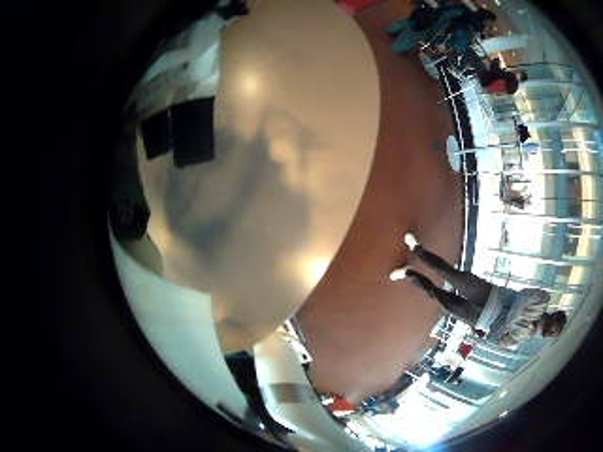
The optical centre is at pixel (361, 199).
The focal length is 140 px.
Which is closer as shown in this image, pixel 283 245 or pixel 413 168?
pixel 283 245

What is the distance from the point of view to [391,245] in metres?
1.316

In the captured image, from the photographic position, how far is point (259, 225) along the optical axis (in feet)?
0.419

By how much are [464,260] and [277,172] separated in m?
3.309

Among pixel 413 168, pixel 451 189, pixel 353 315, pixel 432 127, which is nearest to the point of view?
pixel 353 315

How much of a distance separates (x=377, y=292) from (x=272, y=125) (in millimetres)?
1537

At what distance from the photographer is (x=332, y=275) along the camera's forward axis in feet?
3.323

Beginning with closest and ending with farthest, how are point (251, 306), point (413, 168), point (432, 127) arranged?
1. point (251, 306)
2. point (413, 168)
3. point (432, 127)

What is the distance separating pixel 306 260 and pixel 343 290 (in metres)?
1.152

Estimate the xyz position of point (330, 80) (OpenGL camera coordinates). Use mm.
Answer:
(-45, 170, -161)

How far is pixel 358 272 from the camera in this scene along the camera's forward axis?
44.65 inches

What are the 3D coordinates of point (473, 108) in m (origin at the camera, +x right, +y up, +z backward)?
(2.052, 1.665, -1.845)

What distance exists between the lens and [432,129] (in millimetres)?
1730

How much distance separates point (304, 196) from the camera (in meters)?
0.153

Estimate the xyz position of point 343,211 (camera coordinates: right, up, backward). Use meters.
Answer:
(-0.023, -0.017, -0.180)

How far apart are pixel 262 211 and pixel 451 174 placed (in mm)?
2455

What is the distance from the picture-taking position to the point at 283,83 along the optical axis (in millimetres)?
129

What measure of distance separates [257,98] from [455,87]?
3236 mm

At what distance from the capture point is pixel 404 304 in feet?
4.861

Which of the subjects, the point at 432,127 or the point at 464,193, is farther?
the point at 464,193

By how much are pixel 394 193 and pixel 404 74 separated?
5.386ft

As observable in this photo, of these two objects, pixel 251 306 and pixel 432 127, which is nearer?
pixel 251 306

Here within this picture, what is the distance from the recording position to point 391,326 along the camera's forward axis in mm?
1384
